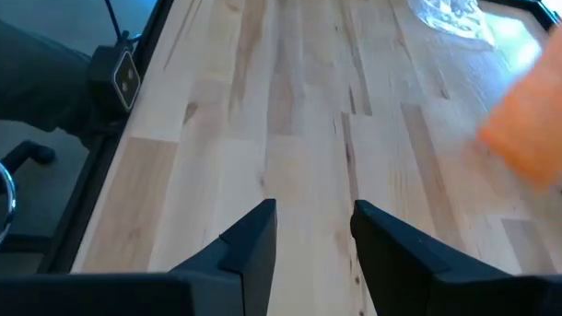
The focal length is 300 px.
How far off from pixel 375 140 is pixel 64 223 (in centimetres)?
31.2

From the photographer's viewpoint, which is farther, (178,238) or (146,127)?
(146,127)

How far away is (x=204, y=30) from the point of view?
0.397m

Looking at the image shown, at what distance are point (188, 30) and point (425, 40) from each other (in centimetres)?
38.0

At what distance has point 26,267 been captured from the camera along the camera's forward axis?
0.839 metres

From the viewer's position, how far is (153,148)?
289 mm

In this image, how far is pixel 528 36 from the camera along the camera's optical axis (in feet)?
1.896

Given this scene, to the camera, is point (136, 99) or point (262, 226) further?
point (136, 99)

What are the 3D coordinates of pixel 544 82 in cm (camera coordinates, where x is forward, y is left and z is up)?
(30.7, -28.0, 8.0)

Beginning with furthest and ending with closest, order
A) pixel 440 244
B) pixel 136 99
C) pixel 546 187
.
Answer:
1. pixel 546 187
2. pixel 136 99
3. pixel 440 244

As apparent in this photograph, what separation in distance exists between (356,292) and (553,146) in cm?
27.9

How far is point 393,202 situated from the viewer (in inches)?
12.04

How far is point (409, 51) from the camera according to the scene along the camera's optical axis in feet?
1.534

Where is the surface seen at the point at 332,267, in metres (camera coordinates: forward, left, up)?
(0.258, -0.045, -0.096)

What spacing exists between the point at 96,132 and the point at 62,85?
1.032ft

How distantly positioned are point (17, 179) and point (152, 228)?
3.402 ft

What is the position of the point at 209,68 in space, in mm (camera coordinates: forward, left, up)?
(362, 86, 107)

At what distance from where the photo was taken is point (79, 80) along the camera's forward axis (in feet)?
1.723

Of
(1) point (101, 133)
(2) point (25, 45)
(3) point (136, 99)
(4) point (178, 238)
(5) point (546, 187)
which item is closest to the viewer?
(4) point (178, 238)

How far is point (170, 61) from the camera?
14.04 inches

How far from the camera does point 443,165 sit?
348 mm

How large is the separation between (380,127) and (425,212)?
0.113 m

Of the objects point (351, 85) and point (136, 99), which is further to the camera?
point (351, 85)
